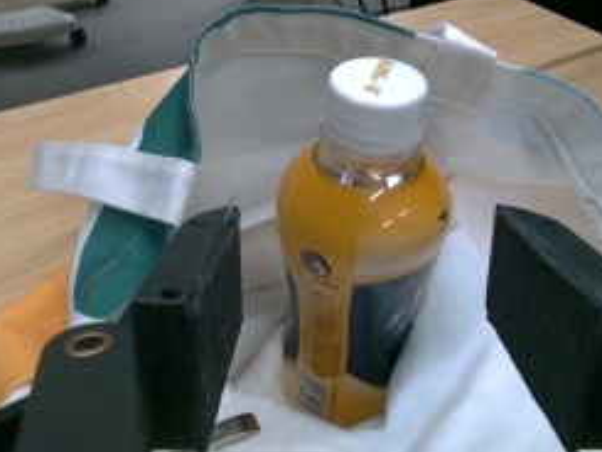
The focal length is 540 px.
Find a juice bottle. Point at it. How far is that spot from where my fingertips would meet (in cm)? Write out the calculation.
Where the fingertips would meet: at (355, 251), depth ≈ 11.4 cm
Juice bottle: at (359, 241), depth ≈ 16.3 cm
Ahead = object depth - fingertip depth = 16.3 - 11.4 = 4.9 cm
Right of the fingertips ≈ 0.6 cm
Down from the fingertips ≈ 0.0 cm
Distance = √(ahead² + right² + down²) = √(4.9² + 0.6² + 0.0²) = 4.9 cm
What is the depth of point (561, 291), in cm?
7.8
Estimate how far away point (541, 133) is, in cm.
24.7
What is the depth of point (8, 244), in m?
0.326
